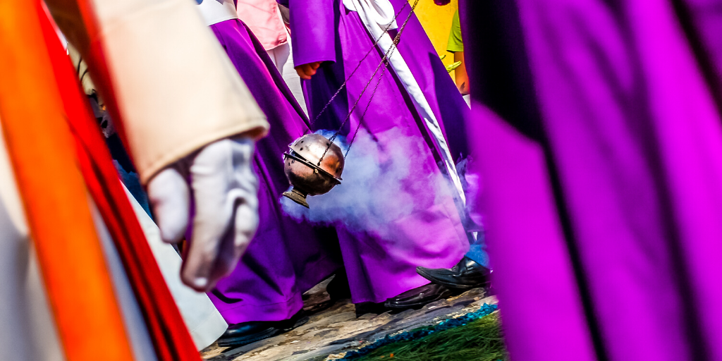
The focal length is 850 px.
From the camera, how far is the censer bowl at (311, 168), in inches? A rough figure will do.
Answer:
84in
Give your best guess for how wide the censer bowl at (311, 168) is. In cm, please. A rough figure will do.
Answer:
16cm
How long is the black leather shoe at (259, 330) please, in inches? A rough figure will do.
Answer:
10in
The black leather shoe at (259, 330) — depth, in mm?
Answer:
2399mm
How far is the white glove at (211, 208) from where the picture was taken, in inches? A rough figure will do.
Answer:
43in
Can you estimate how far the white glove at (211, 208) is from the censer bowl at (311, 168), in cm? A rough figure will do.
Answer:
104cm
